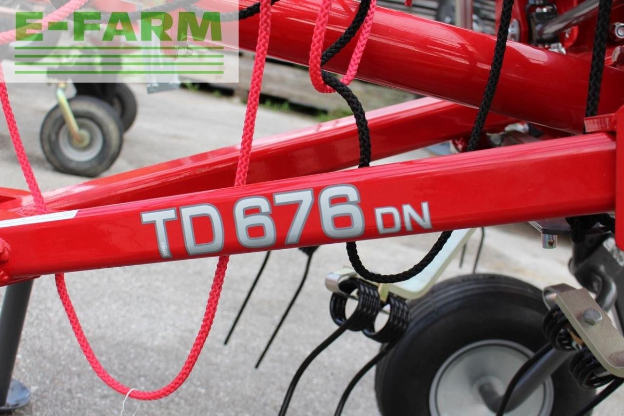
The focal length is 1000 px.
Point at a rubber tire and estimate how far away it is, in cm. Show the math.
Pixel: (463, 328)
Edge pixels: (377, 366), (541, 319)
Size in the image = sqrt((541 - 377)^2 + (366 - 319)^2) = 171 px
Real size ≈ 32.9 cm
Distance = focal length * real size / size in the image = 1000 * 32.9 / 171 = 192.4 cm
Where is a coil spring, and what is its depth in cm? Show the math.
Pixel: (370, 311)
Edge pixels: (332, 293), (406, 328)
Size in the image = sqrt((406 - 332)^2 + (328 - 293)^2) = 82 px
Real size ≈ 15.0 cm
Distance = focal length * real size / size in the image = 1000 * 15.0 / 82 = 182.9 cm
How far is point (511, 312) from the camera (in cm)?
191.5
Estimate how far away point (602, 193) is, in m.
1.510
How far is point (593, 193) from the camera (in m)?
1.510
